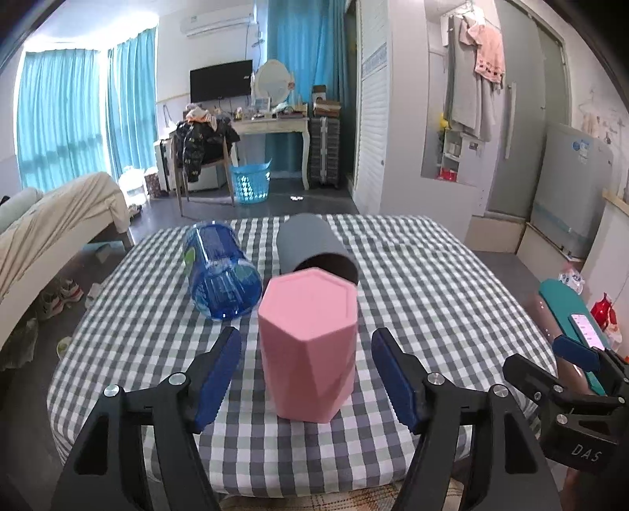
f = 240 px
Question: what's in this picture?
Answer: A wide-angle view of a room with a cloth-covered table holding a blue, a grey and a pink container, with gripper jaws in front and a bed, desk and curtains behind.

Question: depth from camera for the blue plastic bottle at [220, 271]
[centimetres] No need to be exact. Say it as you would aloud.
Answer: twenty centimetres

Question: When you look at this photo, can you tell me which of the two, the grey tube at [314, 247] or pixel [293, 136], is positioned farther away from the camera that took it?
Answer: pixel [293, 136]

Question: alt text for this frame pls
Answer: Two dark grippers with blue pads reach toward containers on a checked tablecloth in a bedroom.

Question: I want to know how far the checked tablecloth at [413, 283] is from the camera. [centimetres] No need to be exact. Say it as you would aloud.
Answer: twenty-eight centimetres

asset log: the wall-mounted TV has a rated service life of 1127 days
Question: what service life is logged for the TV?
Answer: 1127 days

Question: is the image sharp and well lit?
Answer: Yes, it's bright with daylight and mostly sharp, though the window area is a bit washed out.

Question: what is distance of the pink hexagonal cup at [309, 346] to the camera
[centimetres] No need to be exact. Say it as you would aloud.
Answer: ten centimetres

